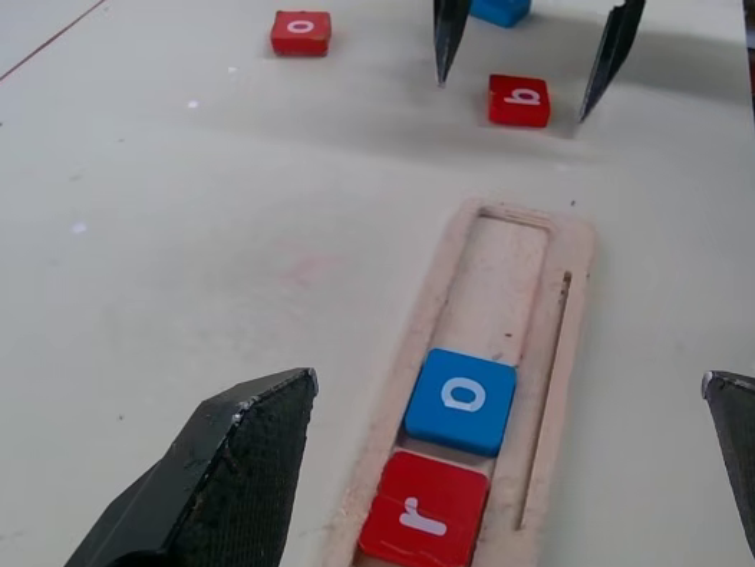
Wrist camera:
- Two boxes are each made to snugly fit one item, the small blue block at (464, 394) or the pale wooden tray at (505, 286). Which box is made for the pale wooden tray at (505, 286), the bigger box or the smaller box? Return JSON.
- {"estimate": "the bigger box"}
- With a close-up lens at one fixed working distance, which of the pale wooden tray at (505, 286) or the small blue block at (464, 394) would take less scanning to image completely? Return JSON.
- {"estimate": "the small blue block"}
